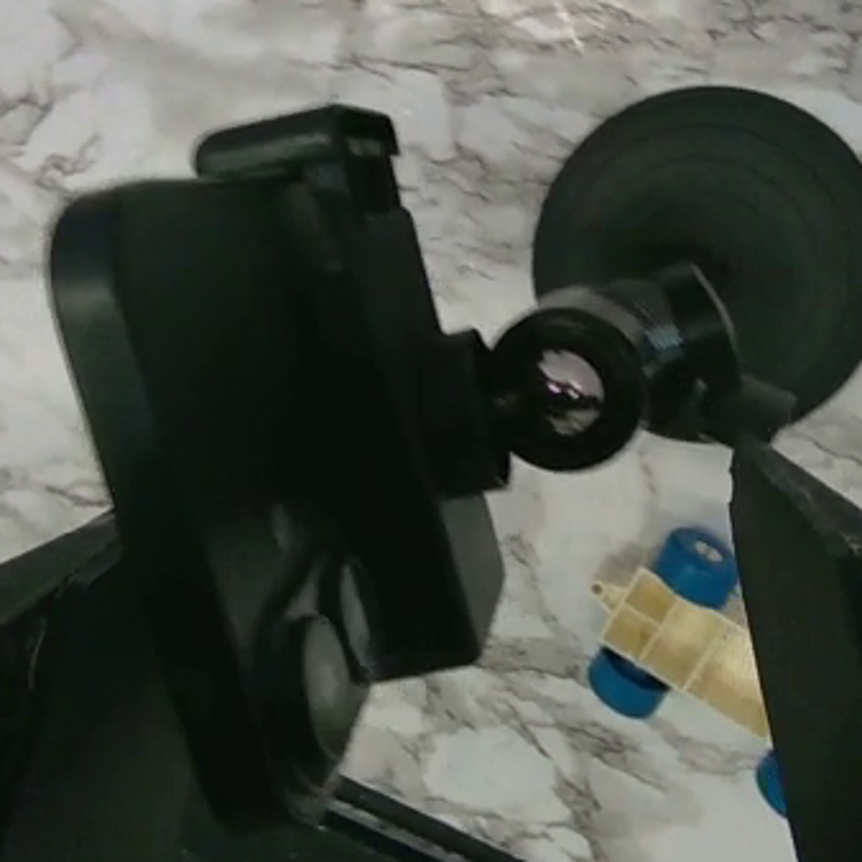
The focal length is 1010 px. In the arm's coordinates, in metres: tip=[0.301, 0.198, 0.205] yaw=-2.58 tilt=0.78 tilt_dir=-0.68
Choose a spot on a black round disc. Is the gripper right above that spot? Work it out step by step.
Black round disc: at (730, 182)
Where the gripper would land: (498, 459)
Error right in the picture ≈ 0.015 m
Error up in the picture ≈ 0.041 m
Picture right, in the arm's axes = (cos(yaw), sin(yaw)) = (cos(-2.58), sin(-2.58)) = (-0.846, -0.533)
Picture up, in the arm's axes = (-sin(yaw), cos(yaw)) = (0.533, -0.846)
Move = error right × picture right + error up × picture up = 0.015 × (-0.846, -0.533) + 0.041 × (0.533, -0.846) = (0.009, -0.043) m
Target = tip + move = (0.301, 0.198) + (0.009, -0.043) = (0.310, 0.155) m
Distance to move = √(0.009² + (-0.043)²) = 0.044 m
Lined up (within 0.02 m)? 0.044 ≥ 0.02, so no
